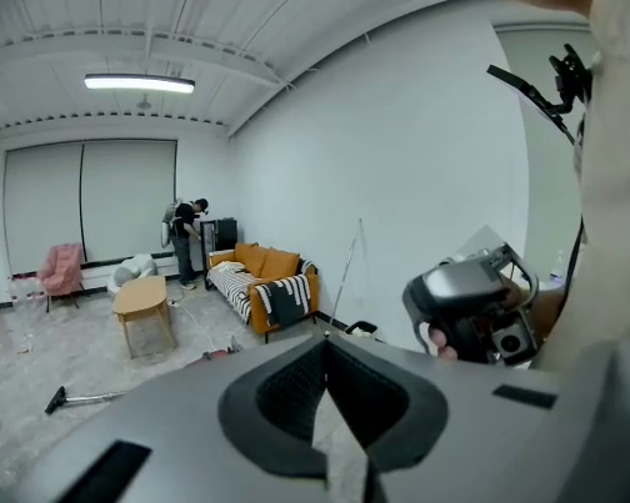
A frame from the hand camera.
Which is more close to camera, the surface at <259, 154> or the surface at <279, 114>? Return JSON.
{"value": "surface at <279, 114>"}

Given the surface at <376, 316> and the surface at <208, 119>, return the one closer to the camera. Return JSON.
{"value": "surface at <376, 316>"}

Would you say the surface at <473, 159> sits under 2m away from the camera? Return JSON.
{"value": true}

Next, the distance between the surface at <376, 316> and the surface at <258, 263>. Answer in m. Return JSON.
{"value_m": 1.45}

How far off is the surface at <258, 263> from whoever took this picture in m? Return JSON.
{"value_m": 2.21}

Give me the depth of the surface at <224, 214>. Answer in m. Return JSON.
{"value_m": 3.44}

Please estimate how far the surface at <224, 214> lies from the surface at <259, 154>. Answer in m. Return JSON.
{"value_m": 1.47}

